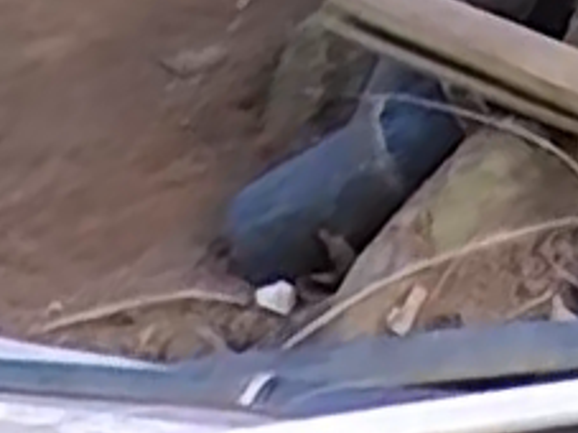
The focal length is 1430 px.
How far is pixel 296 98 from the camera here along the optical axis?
1.427m

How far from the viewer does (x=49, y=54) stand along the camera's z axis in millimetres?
1737

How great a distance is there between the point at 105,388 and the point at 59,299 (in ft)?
1.068

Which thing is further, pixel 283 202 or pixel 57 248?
pixel 57 248

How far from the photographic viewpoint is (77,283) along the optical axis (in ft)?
4.139

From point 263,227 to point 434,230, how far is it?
8.49 inches

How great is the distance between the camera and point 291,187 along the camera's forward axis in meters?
1.173

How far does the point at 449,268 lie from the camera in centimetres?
100.6

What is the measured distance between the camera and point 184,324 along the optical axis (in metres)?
1.158

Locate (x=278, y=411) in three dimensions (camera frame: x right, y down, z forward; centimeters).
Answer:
(-0.6, 12.1, 90.0)

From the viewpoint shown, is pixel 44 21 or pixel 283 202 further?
pixel 44 21

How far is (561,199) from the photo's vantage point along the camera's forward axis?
1.057 metres

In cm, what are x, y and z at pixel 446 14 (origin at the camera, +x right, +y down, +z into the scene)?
(11.7, -15.1, 105.4)

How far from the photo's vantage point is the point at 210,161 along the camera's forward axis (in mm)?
1431

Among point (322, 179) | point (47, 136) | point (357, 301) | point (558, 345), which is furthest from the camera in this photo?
point (47, 136)

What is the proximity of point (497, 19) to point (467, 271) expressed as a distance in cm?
18.9

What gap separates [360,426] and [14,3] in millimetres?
1098

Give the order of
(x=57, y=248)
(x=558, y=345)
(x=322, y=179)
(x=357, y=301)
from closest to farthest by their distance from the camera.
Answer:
(x=558, y=345) → (x=357, y=301) → (x=322, y=179) → (x=57, y=248)

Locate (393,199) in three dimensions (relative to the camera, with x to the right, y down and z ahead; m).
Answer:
(0.080, -0.013, 1.102)

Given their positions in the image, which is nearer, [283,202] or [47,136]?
[283,202]

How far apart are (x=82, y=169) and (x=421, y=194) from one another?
1.536 ft

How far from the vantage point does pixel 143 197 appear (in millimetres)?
1329

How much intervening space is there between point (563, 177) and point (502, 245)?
0.070m
